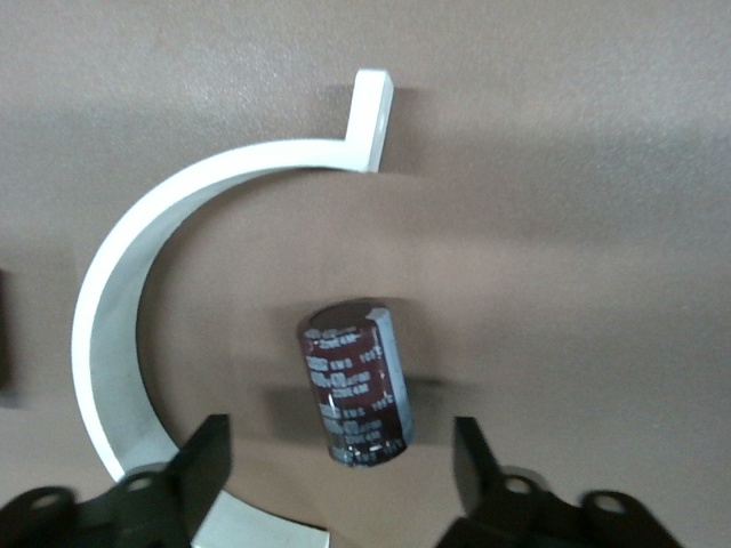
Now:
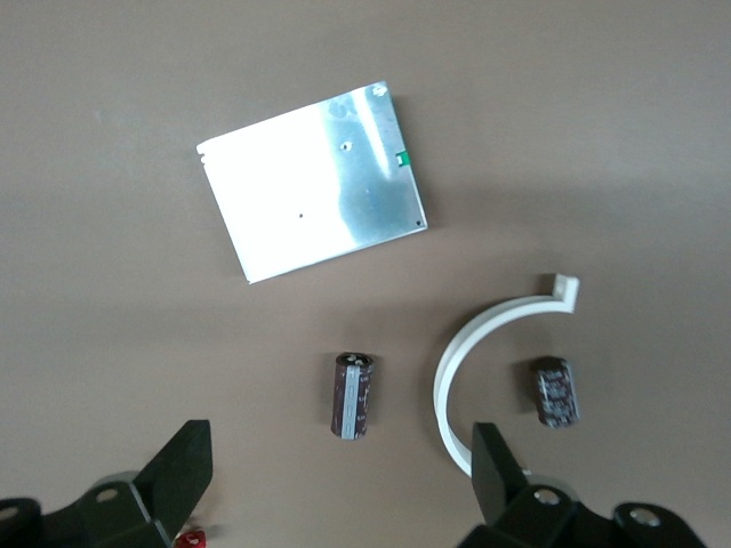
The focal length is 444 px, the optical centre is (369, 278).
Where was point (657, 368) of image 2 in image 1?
[620, 349]
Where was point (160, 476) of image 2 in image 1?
on the gripper
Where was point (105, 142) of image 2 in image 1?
out of view
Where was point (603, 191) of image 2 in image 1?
out of view
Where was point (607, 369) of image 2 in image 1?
[497, 341]
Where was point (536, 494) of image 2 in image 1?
on the gripper
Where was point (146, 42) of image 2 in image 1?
out of view
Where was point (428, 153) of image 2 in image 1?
out of view
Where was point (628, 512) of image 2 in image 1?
on the gripper
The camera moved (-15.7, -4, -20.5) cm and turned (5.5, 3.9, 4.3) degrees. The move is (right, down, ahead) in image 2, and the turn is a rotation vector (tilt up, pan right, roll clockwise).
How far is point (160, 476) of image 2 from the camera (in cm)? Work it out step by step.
Match in image 1: it moves with the camera, so can't triangulate
Depth by eye ≈ 11.5 cm
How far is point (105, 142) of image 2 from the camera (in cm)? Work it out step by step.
Match in image 1: out of view, so can't triangulate
Depth by eye ≈ 32.7 cm
